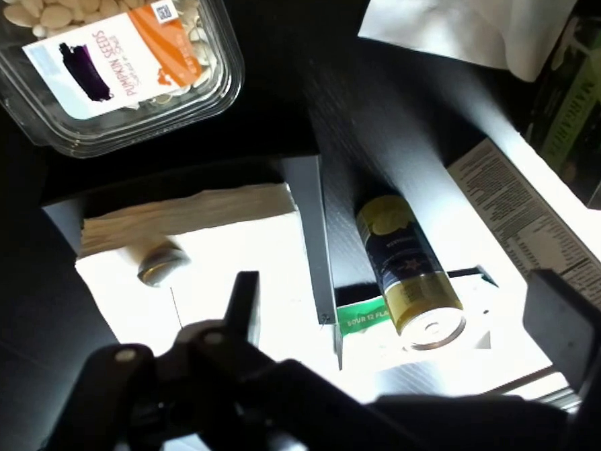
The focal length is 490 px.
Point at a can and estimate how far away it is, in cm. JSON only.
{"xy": [407, 252], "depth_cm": 41.1}
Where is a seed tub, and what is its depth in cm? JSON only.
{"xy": [158, 125], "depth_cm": 31.8}
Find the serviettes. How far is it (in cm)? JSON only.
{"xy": [259, 252], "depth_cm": 37.1}
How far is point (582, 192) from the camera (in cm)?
37.2
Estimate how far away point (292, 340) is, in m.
0.438
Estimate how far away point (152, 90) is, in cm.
30.3
